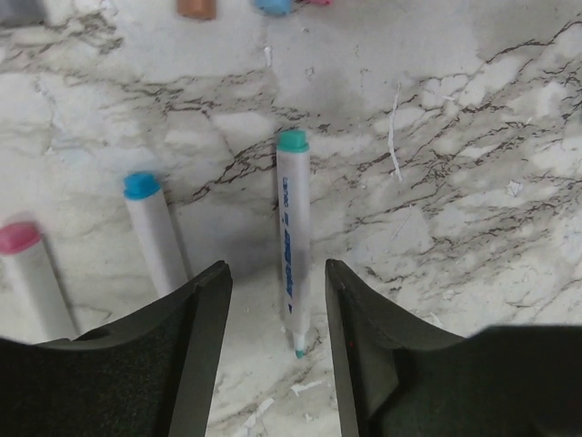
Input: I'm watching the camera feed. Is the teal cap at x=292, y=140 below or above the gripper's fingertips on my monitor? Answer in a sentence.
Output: The teal cap at x=292, y=140 appears above the gripper's fingertips in the 2D image.
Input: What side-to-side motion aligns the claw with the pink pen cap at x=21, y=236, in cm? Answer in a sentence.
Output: Measured left/right from the fingertips, the pink pen cap at x=21, y=236 sits 8.6 cm to the left.
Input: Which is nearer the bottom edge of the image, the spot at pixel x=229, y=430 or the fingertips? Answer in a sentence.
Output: The spot at pixel x=229, y=430 is nearer the bottom of the image than the fingertips.
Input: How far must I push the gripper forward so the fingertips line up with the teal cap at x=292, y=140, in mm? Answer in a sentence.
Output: The teal cap at x=292, y=140 lies ahead of the gripper tips, along the gripper axis, by 29 mm.
